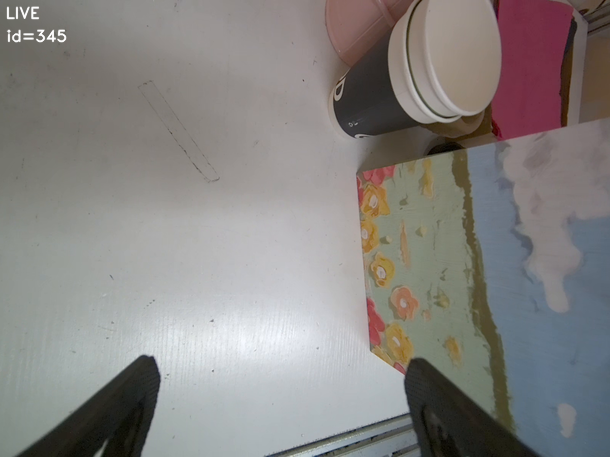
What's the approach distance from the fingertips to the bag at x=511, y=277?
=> 7.8cm.
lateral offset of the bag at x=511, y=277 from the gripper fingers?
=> Right: 15.7cm.
